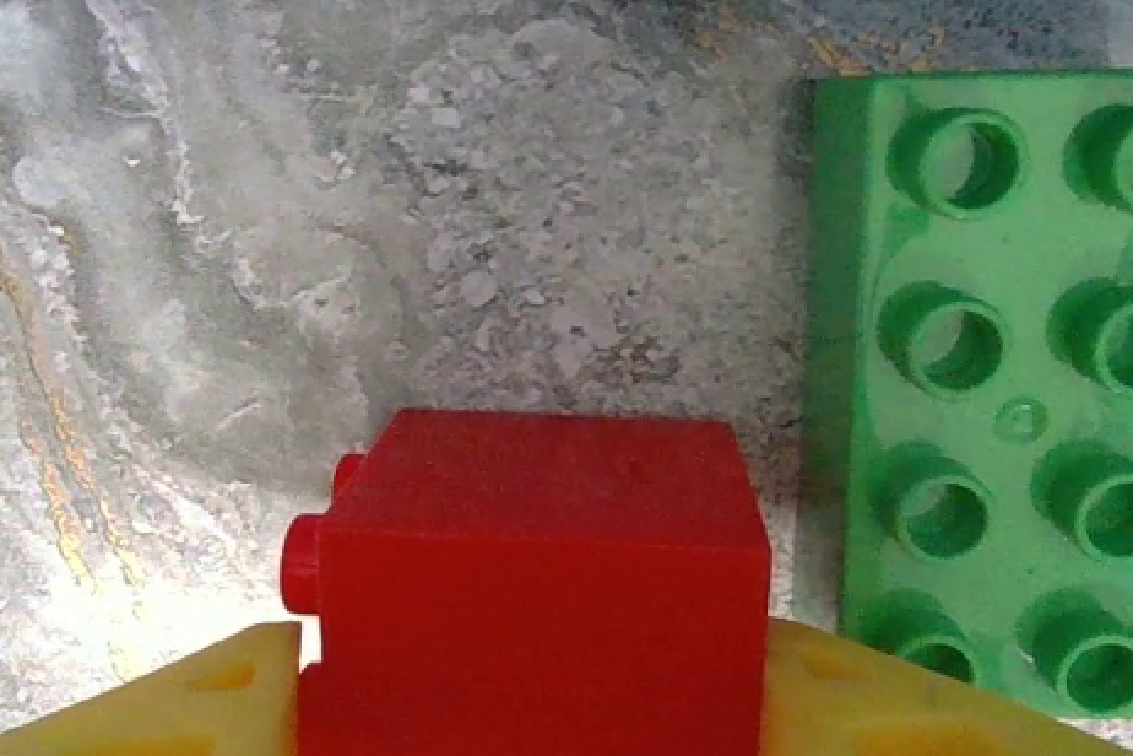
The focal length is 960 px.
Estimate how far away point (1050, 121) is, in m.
0.082
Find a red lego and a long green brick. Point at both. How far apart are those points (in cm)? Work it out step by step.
Red lego: pixel (538, 590), depth ≈ 8.0 cm
Long green brick: pixel (1016, 222), depth ≈ 8.4 cm
Gap across the image ≈ 5.3 cm
Depth gap = 8.4 - 8.0 = 0.4 cm
Straight-line distance = √(gap across the image² + depth gap²) = √(5.3² + 0.4²) = 5.3 cm
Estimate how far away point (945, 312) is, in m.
0.084
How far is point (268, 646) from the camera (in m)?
0.087
